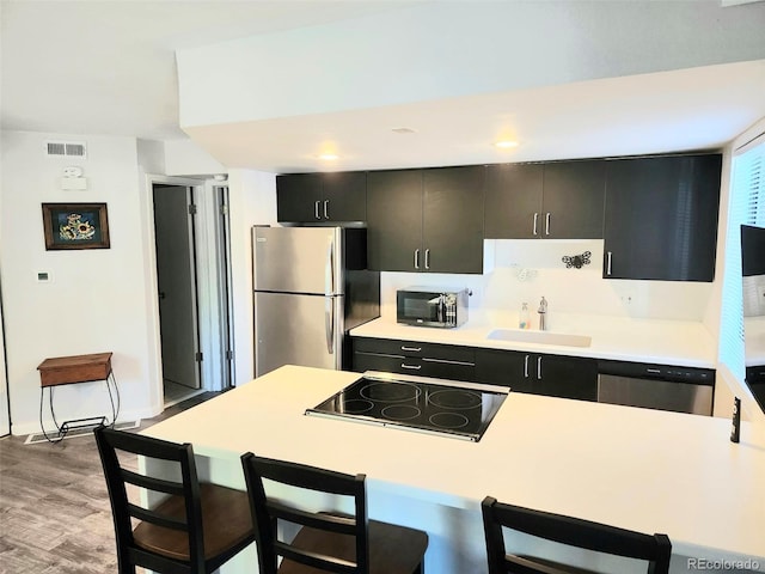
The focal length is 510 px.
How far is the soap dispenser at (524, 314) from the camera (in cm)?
393.9
